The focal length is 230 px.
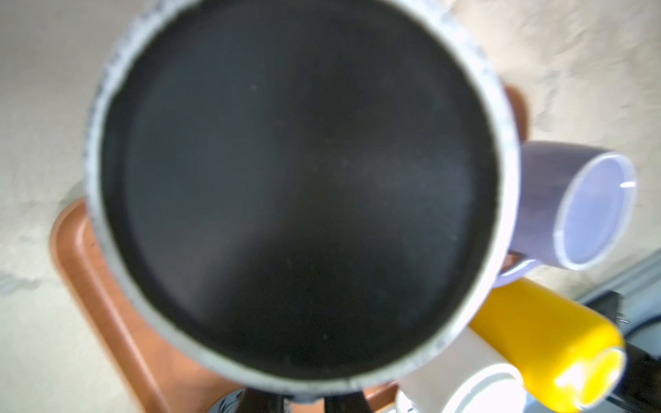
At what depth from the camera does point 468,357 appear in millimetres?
175

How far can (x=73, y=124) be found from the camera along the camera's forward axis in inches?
5.40

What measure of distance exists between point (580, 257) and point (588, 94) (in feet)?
0.70

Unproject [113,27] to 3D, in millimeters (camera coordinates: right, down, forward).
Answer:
(-118, -93, 133)

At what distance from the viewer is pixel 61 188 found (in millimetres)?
142

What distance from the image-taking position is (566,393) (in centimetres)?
16.7

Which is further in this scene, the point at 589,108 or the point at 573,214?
the point at 589,108

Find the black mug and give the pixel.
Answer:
[296, 179]

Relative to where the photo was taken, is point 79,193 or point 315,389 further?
point 79,193

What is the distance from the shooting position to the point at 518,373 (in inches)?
6.91

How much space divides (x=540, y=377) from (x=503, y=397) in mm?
34

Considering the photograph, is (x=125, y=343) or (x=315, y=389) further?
(x=125, y=343)

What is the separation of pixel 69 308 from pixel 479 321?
32.6 centimetres

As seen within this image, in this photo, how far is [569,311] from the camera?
0.592 feet

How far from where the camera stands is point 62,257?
0.14 m

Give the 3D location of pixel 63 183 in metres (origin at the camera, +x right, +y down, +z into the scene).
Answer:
(-0.156, -0.009, 0.142)

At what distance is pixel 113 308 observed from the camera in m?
0.16

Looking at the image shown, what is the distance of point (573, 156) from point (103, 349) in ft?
1.12
